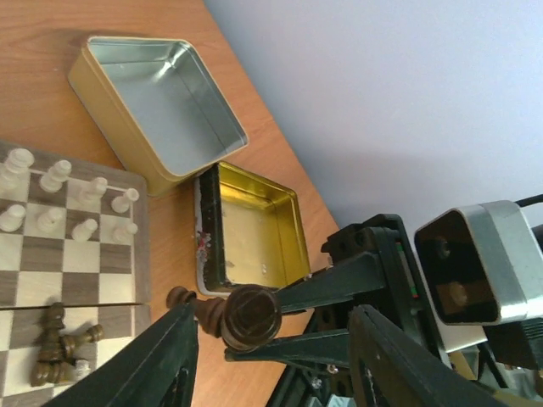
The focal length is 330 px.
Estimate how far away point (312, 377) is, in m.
0.48
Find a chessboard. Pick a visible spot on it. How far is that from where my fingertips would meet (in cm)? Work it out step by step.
Where the fingertips would meet: pixel (273, 325), depth: about 9.5 cm
Chessboard: pixel (47, 269), depth: about 27.3 cm
Forward = object depth - fingertip depth = 27.3 - 9.5 = 17.8 cm
Right of the fingertips: about -18.5 cm
Down from the fingertips: about 1.9 cm
Total distance = sqrt(forward^2 + right^2 + down^2) = sqrt(17.8^2 + (-18.5)^2 + 1.9^2) = 25.7 cm
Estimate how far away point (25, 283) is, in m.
0.26
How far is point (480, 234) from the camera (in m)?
0.12
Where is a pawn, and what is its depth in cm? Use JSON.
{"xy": [13, 220], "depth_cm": 25.3}
